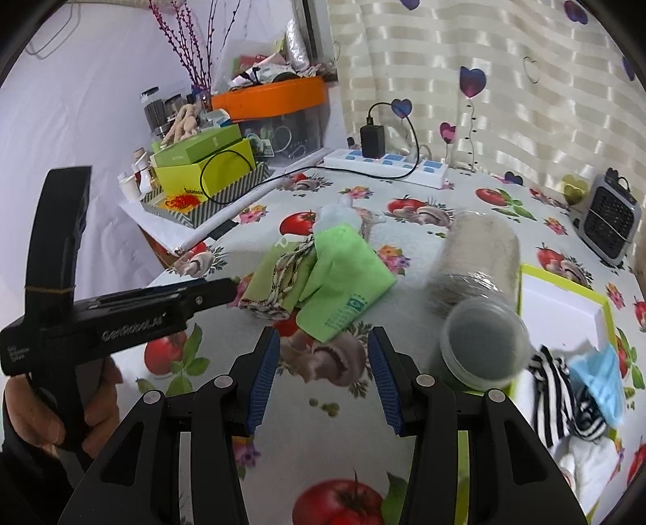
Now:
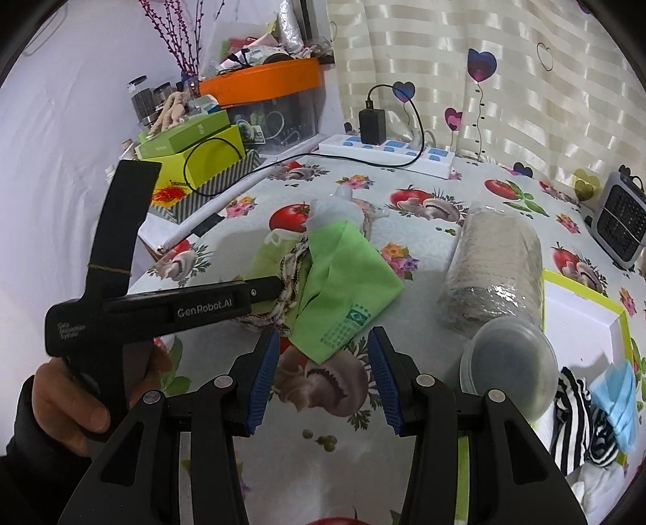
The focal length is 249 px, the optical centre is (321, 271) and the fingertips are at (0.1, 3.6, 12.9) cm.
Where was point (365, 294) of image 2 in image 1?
[362, 286]
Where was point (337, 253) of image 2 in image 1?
[338, 252]
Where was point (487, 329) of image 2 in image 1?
[462, 308]
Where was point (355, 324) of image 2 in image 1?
[354, 310]
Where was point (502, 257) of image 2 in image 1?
[480, 252]
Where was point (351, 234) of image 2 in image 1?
[351, 235]
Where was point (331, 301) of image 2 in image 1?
[332, 291]
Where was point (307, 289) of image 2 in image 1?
[310, 282]
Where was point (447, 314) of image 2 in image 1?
[432, 299]
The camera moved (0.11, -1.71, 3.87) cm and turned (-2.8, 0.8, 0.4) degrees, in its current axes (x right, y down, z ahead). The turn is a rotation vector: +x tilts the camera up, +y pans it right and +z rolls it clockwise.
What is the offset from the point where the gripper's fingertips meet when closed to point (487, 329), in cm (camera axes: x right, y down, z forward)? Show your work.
Same point in image 1: (462, 308)
Lens distortion: too large to triangulate
Depth ~ 11.8 cm
Right of the camera ~ 9.7 cm
Down from the camera ~ 3.4 cm
From the fingertips = (right, down, depth) - fingertips = (9.7, 3.4, 11.8) - (0.1, 3.6, 12.9) = (9.6, -0.2, -1.1) cm
Between the fingers? no
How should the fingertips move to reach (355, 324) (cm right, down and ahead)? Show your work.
Same point in image 1: (354, 310)
Lens distortion: small
Corrected for the turn = (354, 310) rotated by (2.8, -0.8, -0.4) degrees = (350, 297)
Shift in y = 297 - 324 = -27 px
Pixels from centre = 297 - 271 = 26 px
Depth = (focal length * move down - pixels from centre * move ahead) / shift = (249 * (-1.71) - 26 * 3.87) / (-27) = (-425.79 - 100.62) / (-27) = -526.41 / (-27) = 19.5 cm
Right of the camera ~ 2.8 cm
Down from the camera ~ 4.3 cm
From the fingertips = (right, down, depth) - fingertips = (2.8, 4.3, 19.5) - (0.1, 3.6, 12.9) = (2.7, 0.7, 6.6) cm
Between the fingers? no
